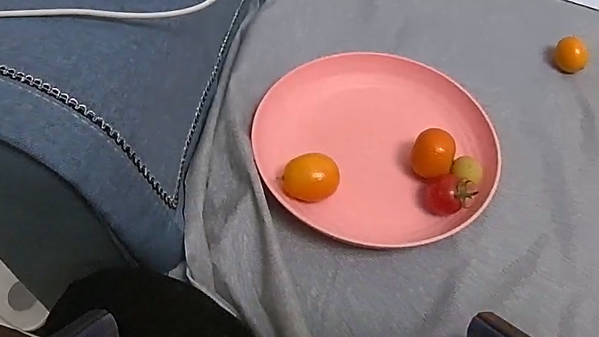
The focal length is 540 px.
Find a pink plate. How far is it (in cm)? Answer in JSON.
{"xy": [354, 94], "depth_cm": 47.1}
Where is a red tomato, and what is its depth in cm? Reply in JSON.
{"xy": [448, 195], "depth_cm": 39.3}
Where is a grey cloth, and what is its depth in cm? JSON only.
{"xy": [563, 224], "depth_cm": 40.6}
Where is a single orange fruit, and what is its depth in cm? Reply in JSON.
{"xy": [571, 55], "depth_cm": 50.7}
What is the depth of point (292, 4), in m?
0.532
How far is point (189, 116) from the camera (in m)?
0.398
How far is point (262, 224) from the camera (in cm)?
38.2
